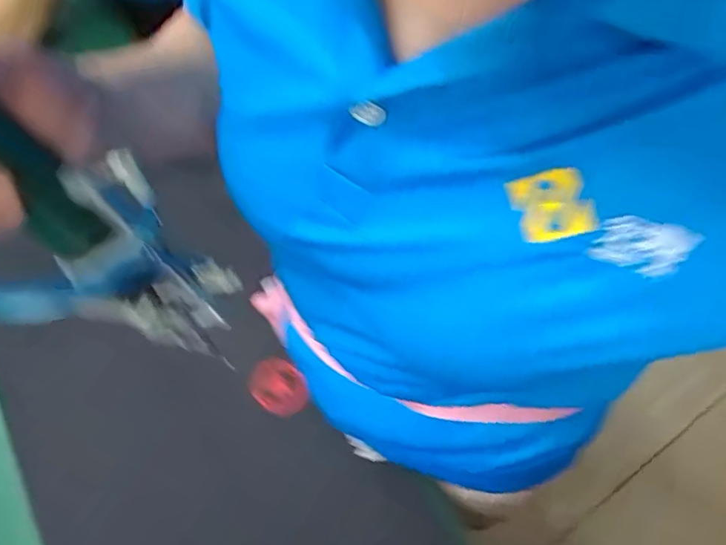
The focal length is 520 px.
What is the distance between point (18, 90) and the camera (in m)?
0.221

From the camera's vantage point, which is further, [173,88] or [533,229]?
[173,88]

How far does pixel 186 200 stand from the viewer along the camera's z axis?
1.152 ft

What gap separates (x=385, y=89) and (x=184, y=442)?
604 mm

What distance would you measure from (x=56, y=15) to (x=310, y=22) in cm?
72.4

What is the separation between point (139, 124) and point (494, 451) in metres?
0.334

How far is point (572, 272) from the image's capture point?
0.681ft

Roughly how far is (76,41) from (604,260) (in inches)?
32.65

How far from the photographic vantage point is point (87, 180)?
0.248 m

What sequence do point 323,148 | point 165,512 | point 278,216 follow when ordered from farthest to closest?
point 165,512 > point 278,216 > point 323,148

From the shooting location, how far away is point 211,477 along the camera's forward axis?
709 mm

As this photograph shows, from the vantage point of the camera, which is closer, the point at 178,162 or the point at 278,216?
the point at 278,216

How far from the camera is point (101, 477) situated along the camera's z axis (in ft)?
1.948

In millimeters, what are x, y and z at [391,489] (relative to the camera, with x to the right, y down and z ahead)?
(48, 357, 858)

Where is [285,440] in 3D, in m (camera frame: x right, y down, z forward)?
(-0.116, 0.251, 0.783)

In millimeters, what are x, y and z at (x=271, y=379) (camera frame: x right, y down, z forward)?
(-91, 106, 521)

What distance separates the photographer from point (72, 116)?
0.820ft

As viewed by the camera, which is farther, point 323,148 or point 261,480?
point 261,480

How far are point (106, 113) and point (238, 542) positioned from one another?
25.49 inches

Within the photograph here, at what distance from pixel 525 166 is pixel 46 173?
21.6 centimetres

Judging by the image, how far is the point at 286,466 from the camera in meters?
0.781

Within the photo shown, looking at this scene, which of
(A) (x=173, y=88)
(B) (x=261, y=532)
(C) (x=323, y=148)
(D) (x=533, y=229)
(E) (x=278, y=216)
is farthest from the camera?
(B) (x=261, y=532)

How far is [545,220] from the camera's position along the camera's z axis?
0.655ft
